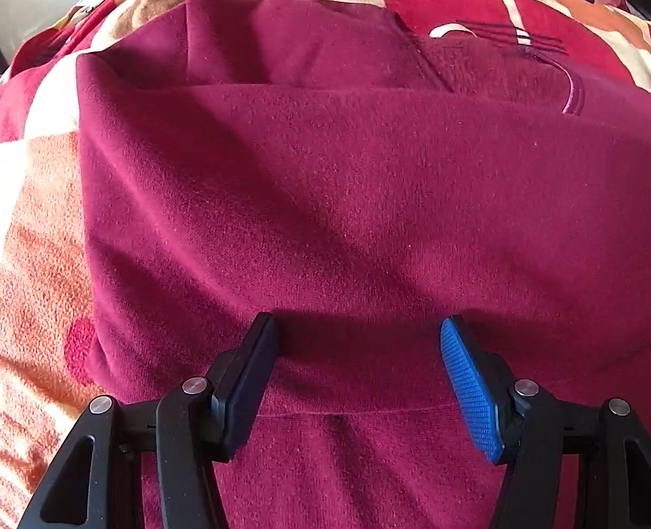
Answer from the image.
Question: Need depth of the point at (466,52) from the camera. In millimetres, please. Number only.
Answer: 129

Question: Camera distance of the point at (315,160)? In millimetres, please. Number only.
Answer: 117

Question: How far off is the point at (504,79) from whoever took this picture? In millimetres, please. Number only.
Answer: 124

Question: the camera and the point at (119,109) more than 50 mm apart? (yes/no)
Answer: yes

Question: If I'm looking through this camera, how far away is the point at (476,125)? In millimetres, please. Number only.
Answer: 116

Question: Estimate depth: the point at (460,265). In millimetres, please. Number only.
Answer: 113

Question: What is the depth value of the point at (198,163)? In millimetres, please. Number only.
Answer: 111

